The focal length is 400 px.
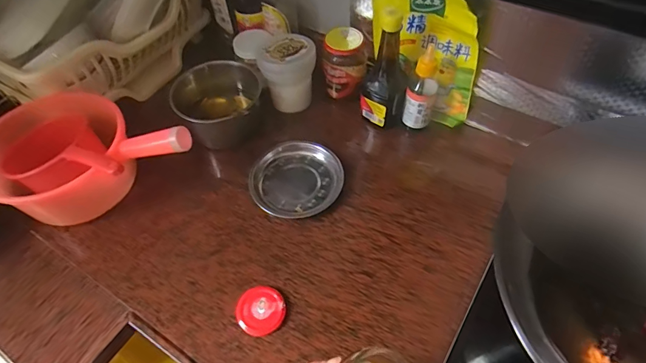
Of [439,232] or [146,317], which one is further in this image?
[439,232]

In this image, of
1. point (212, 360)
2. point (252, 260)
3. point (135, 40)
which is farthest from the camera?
point (135, 40)

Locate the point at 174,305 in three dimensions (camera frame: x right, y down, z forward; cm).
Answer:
(-20.6, 17.2, 55.2)

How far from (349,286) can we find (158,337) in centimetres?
26.6

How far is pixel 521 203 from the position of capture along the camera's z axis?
557 millimetres

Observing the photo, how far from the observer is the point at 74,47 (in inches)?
25.73

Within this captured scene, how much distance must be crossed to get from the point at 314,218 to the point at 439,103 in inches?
12.09

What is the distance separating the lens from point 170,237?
60.5 cm

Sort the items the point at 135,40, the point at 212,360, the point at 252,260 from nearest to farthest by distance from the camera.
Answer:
the point at 212,360, the point at 252,260, the point at 135,40

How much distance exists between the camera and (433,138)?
2.412 feet

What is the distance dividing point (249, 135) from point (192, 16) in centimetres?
31.2

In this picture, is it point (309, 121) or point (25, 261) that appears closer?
point (25, 261)

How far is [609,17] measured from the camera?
0.669m

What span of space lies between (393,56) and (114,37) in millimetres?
475

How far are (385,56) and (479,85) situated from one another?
174 millimetres

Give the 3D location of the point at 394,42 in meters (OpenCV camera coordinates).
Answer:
(0.110, -0.212, 0.606)

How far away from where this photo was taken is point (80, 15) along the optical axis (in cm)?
68.5

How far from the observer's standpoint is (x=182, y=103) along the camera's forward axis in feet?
2.389

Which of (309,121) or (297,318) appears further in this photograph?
(309,121)

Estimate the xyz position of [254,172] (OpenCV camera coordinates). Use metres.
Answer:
(-0.114, -0.015, 0.664)

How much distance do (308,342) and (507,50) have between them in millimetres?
734

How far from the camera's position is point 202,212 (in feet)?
2.058

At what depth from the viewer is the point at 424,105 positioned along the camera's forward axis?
0.672 meters
